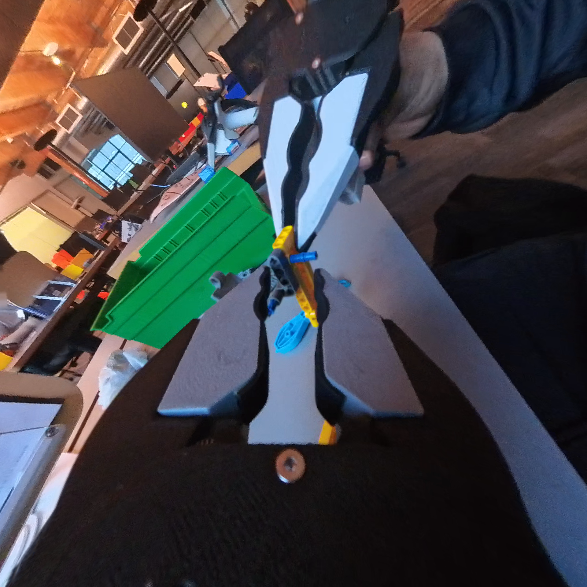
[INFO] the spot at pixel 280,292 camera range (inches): 6.2
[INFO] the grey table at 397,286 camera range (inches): 8.2
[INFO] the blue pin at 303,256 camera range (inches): 5.7
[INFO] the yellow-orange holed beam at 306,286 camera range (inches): 6.4
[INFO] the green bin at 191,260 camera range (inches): 13.0
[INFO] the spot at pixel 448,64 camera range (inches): 7.8
